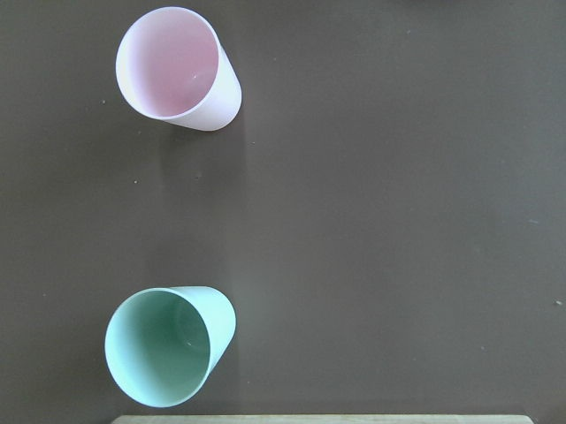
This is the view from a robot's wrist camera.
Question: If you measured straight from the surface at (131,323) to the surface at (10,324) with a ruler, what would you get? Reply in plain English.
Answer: Taking depth into account, the surface at (131,323) and the surface at (10,324) are 17.6 centimeters apart.

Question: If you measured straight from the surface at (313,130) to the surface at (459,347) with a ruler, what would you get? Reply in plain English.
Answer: Taking depth into account, the surface at (313,130) and the surface at (459,347) are 20.3 centimeters apart.

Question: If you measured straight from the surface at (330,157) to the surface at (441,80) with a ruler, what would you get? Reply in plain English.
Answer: Taking depth into account, the surface at (330,157) and the surface at (441,80) are 10.4 centimeters apart.

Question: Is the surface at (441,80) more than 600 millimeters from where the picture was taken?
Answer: no

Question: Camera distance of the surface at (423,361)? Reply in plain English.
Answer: The surface at (423,361) appears at a camera distance of 31.3 centimeters.

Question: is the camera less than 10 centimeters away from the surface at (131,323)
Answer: no

